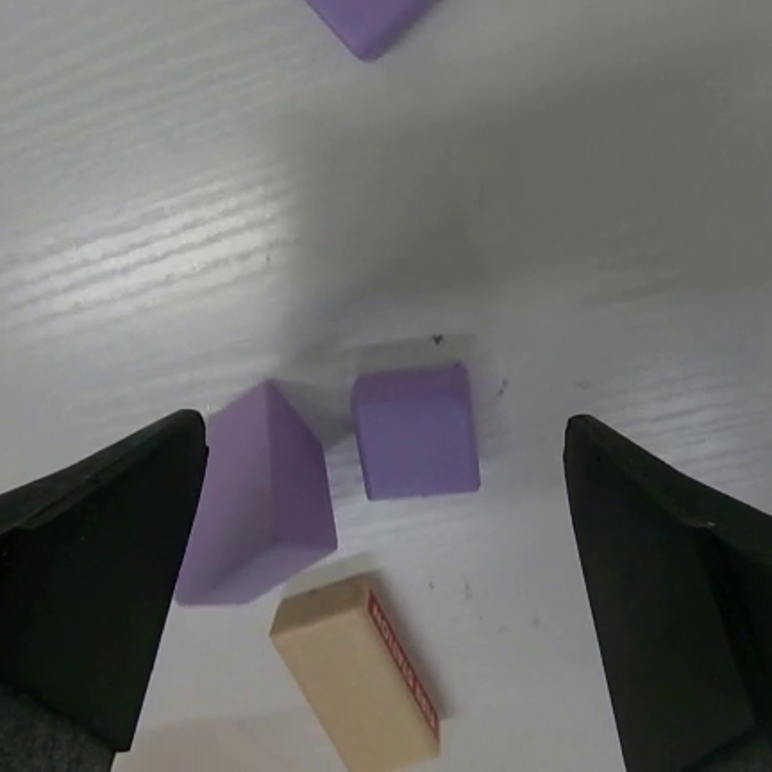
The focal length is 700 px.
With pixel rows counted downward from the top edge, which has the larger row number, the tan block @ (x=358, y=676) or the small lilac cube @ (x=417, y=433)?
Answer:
The tan block.
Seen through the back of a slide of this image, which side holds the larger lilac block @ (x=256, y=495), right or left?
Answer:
Right.
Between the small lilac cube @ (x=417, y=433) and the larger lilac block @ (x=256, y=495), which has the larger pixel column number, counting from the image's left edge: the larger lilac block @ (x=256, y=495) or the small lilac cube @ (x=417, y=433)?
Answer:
The small lilac cube.
